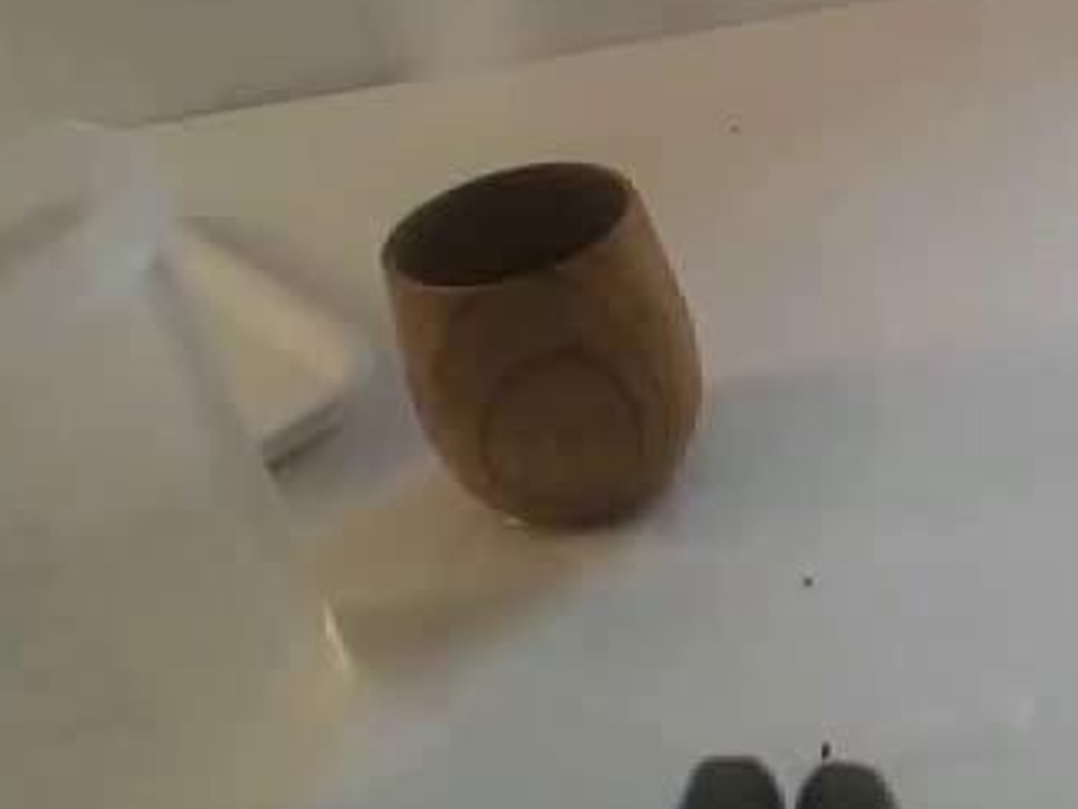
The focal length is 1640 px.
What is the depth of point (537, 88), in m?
0.780
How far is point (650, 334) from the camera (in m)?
0.439
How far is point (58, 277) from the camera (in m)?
0.319
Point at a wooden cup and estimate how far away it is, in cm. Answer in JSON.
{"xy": [543, 337], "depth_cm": 42.3}
